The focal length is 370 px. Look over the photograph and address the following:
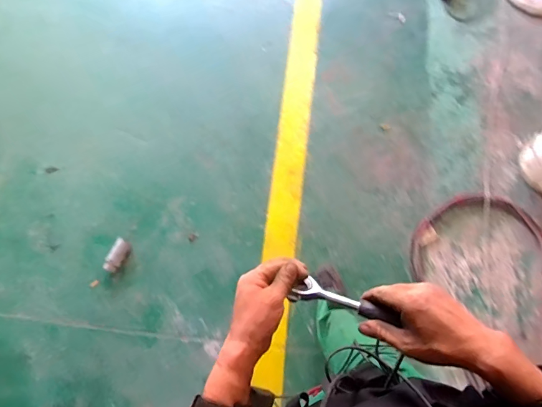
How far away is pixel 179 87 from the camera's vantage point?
1.675 metres

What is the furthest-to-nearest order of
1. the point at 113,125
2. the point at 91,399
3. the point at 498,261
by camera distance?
the point at 113,125 > the point at 498,261 > the point at 91,399

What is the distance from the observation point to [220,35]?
1752mm

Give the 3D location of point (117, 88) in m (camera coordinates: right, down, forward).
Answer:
(-0.685, -0.510, 1.659)

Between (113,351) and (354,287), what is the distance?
92.1 cm

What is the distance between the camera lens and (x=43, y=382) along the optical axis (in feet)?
4.353

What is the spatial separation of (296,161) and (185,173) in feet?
1.539

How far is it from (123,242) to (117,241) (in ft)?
0.070

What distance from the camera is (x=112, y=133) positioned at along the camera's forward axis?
1618mm

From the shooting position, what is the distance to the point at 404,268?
144.3 centimetres

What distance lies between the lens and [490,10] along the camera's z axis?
180.3 cm

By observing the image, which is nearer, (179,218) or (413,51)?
(179,218)

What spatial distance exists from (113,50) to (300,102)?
886 millimetres

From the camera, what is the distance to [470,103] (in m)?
1.661

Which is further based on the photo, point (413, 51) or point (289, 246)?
point (413, 51)

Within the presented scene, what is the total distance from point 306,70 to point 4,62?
1.406 m

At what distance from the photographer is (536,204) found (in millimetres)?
1521

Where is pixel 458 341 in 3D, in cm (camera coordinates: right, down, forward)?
(19.9, 14.6, 39.3)

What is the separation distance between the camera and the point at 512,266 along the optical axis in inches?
56.48

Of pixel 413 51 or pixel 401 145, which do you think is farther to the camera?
pixel 413 51

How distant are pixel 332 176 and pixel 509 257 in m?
0.750

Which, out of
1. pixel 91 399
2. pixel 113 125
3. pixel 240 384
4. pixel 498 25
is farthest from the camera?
pixel 498 25

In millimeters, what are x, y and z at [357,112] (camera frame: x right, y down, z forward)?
(383, -399, 1638)
